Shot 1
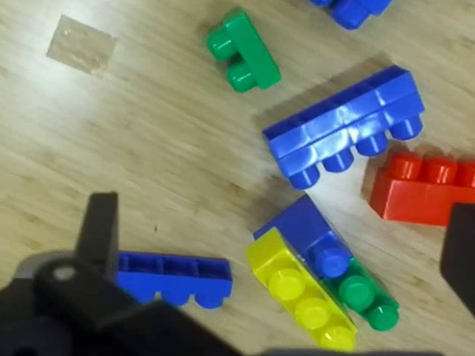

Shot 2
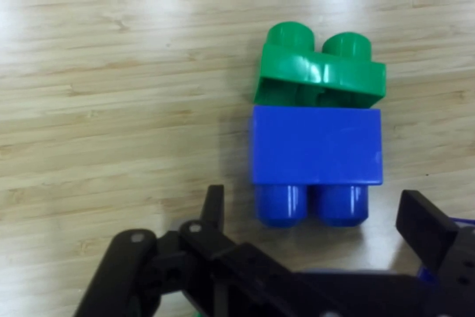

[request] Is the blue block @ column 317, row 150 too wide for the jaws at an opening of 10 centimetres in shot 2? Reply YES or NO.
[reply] NO
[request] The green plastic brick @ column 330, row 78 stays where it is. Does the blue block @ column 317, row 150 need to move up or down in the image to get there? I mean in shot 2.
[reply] up
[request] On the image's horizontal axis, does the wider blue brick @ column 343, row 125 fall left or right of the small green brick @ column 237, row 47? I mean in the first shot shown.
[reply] right
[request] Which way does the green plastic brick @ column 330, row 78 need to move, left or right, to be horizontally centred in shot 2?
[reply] left
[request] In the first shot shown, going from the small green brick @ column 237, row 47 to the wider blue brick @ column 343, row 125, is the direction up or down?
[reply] down
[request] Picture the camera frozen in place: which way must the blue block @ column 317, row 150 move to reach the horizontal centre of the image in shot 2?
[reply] left
